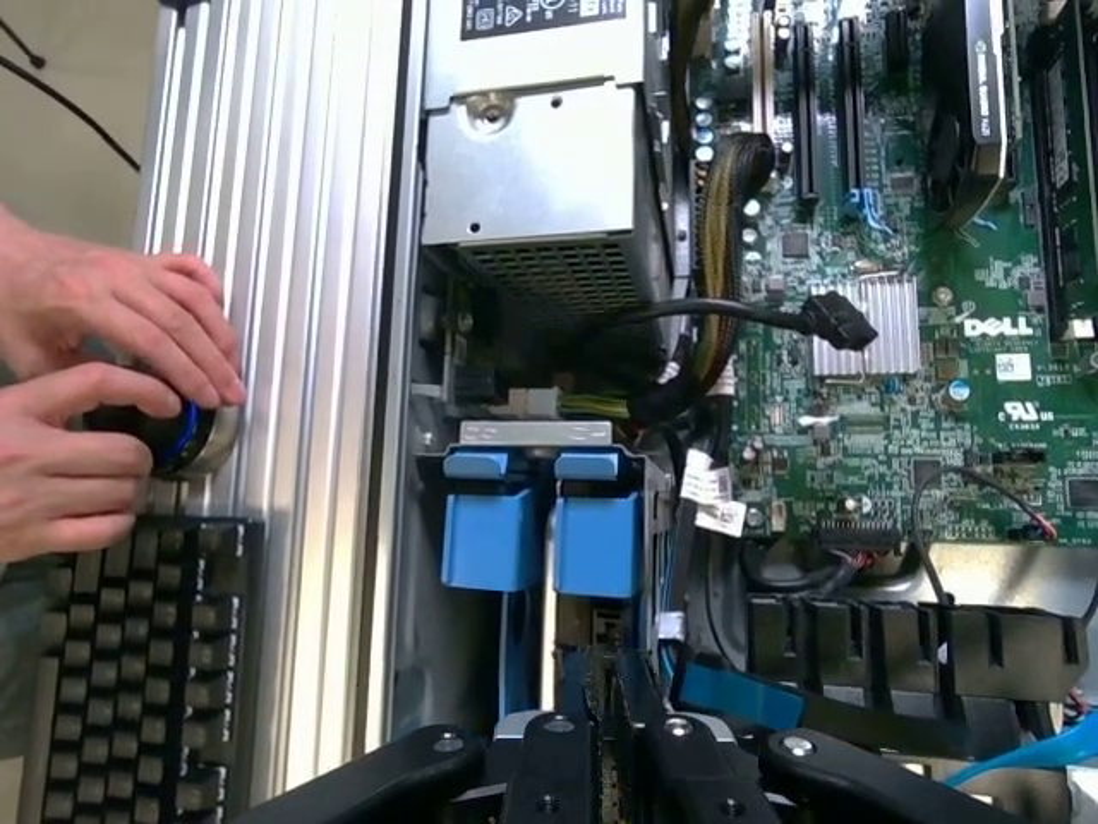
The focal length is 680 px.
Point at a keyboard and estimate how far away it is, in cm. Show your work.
Pixel: (146, 668)
Endpoints: (40, 666), (252, 678)
Span in the image = sqrt((252 - 40)^2 + (678 - 666)^2) = 212 px
Physical span ≈ 11.9 cm
Distance from the camera = focal length * physical span / span in the image = 680 * 11.9 / 212 = 38.2 cm
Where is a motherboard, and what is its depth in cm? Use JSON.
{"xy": [970, 273], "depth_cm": 29.6}
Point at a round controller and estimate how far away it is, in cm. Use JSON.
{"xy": [189, 445], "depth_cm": 37.3}
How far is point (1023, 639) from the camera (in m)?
0.208
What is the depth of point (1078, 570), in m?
0.284
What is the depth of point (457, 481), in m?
0.192
